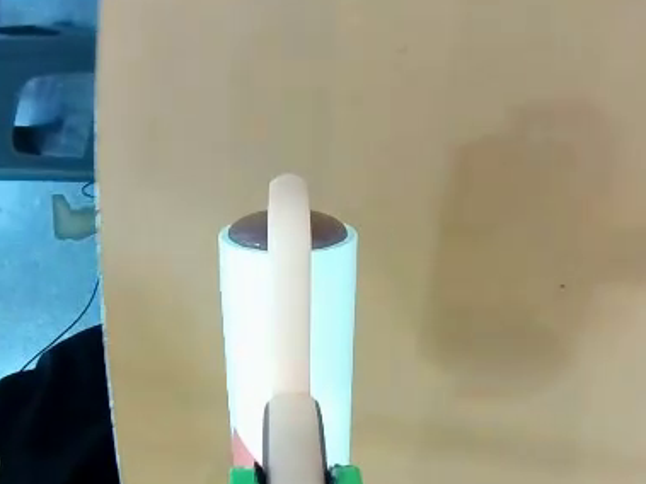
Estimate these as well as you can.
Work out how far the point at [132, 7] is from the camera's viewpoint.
33.7 cm
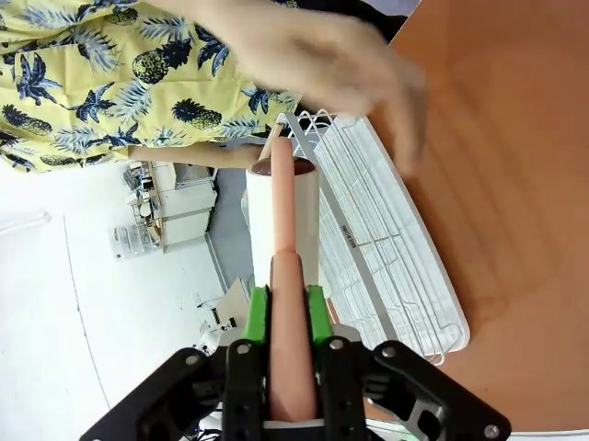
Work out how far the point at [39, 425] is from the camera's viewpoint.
296.5 cm
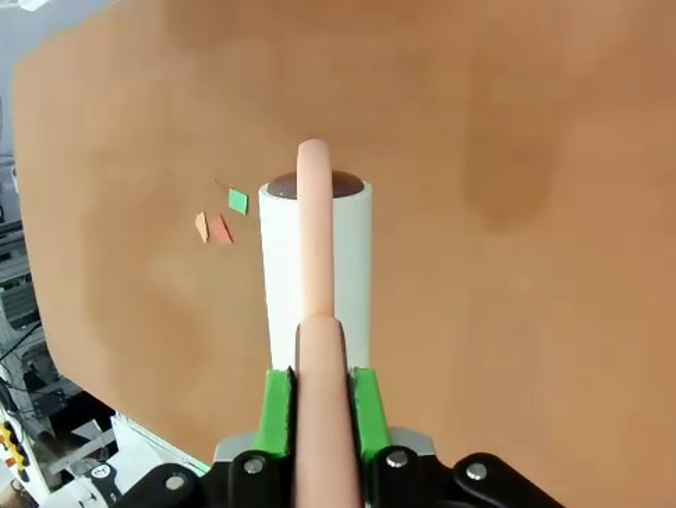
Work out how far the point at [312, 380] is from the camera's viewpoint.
14.6 cm
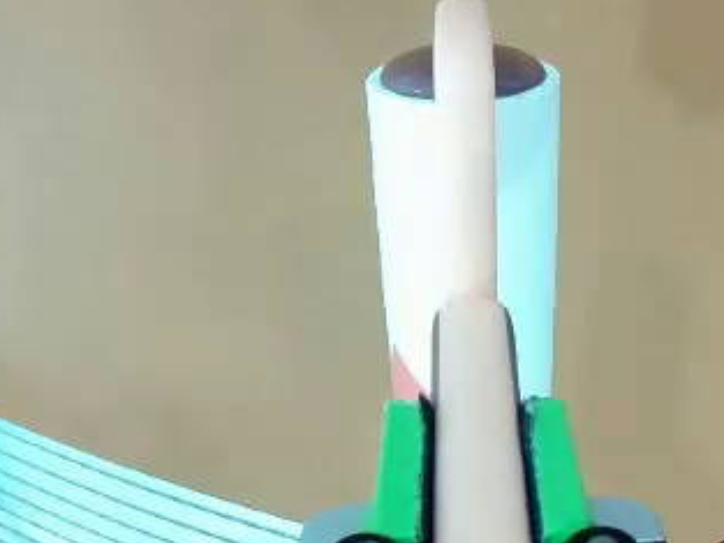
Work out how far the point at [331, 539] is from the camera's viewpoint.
12.7 cm
